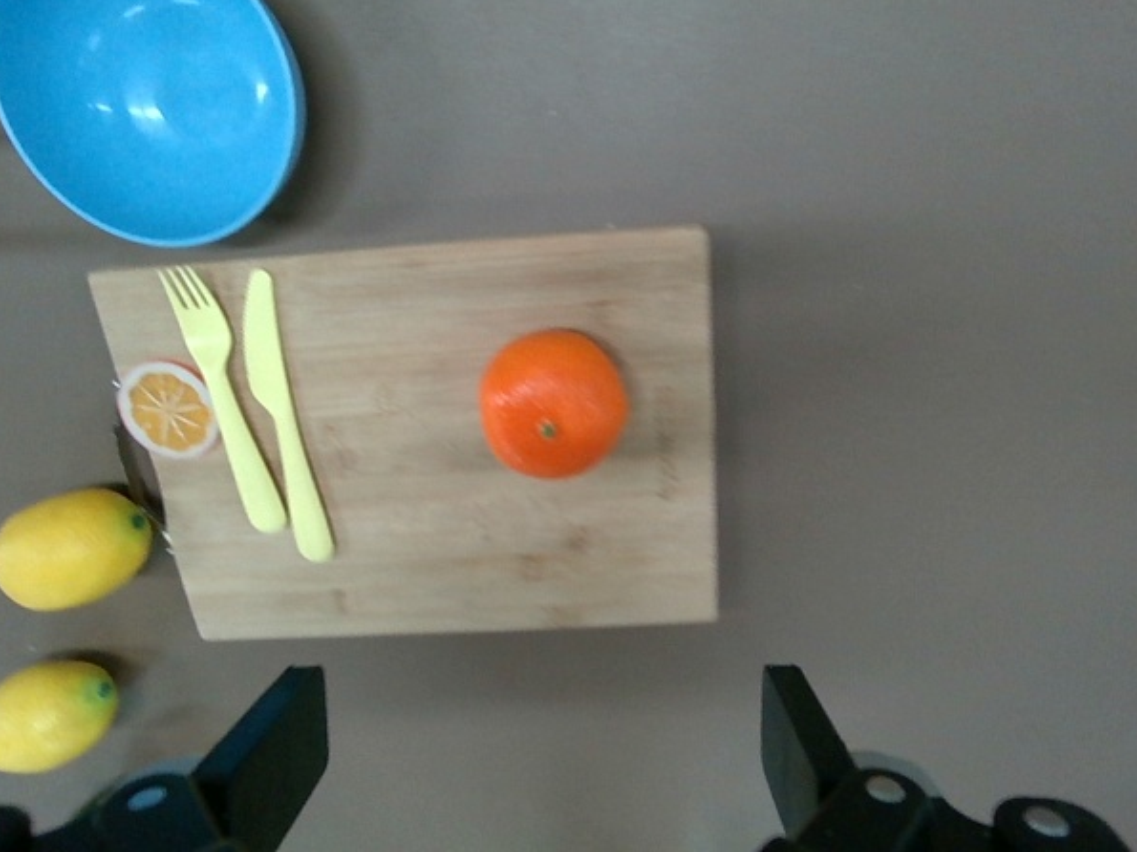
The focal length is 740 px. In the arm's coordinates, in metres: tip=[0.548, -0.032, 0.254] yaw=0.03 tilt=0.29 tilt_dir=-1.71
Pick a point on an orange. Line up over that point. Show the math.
Orange: pixel (555, 402)
Spot straight below the gripper: (591, 370)
Error right in the picture ≈ -0.017 m
Error up in the picture ≈ -0.012 m
Picture right, in the arm's axes = (cos(yaw), sin(yaw)) = (cos(0.03), sin(0.03)) = (1.000, 0.030)
Picture up, in the arm's axes = (-sin(yaw), cos(yaw)) = (-0.030, 1.000)
Move = error right · picture right + error up · picture up = -0.017 · (1.000, 0.030) + (-0.012) · (-0.030, 1.000) = (-0.017, -0.013) m
Target = tip + move = (0.548, -0.032) + (-0.017, -0.013) = (0.531, -0.045) m
Length of the move = √((-0.017)² + (-0.013)²) = 0.021 m
Lined up to begin with (within 0.02 m)? 0.021 ≥ 0.02, so no
